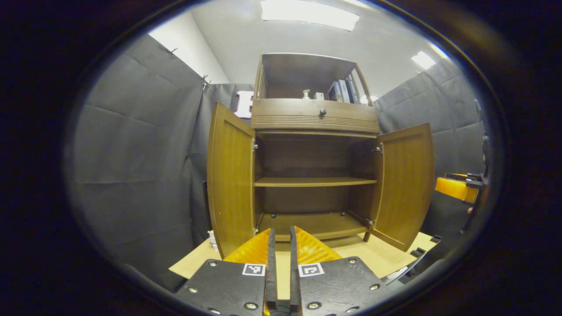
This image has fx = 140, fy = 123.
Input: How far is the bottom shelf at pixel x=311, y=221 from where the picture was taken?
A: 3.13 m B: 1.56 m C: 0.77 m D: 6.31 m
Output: C
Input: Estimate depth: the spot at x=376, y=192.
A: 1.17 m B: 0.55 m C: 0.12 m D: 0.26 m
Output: B
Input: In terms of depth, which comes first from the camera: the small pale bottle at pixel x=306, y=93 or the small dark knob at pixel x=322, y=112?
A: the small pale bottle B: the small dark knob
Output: B
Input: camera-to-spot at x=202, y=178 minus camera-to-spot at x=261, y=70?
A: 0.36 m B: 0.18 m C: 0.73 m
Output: A
